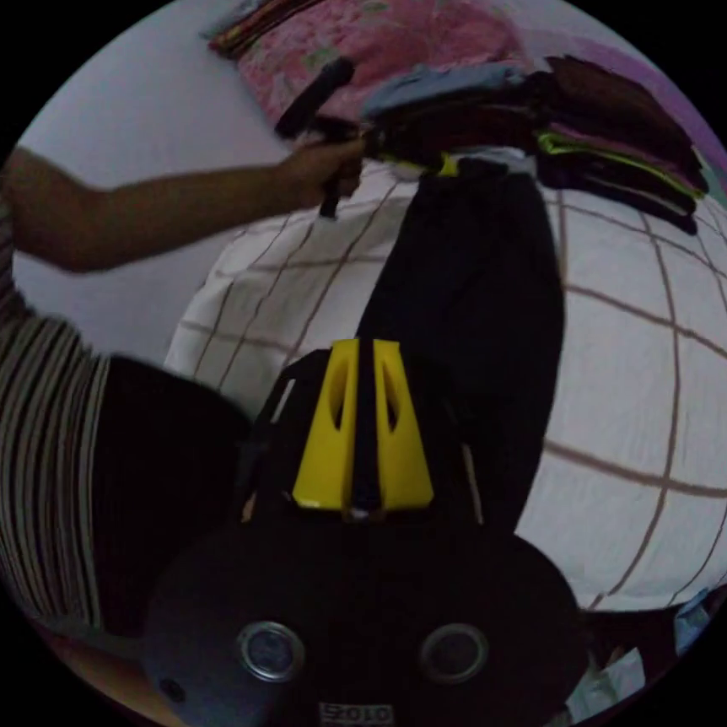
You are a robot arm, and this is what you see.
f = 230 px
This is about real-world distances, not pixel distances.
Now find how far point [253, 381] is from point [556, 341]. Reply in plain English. 51.9 cm or so.
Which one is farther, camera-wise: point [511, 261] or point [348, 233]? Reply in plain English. Point [348, 233] is the farther one.
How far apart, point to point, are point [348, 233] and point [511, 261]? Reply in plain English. Close to 38.6 cm.
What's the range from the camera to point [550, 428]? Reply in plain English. About 21.4 cm.
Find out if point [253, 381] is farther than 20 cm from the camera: yes
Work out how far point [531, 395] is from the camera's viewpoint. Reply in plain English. Roughly 22.1 cm.
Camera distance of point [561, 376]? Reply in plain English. 22.6 cm from the camera.
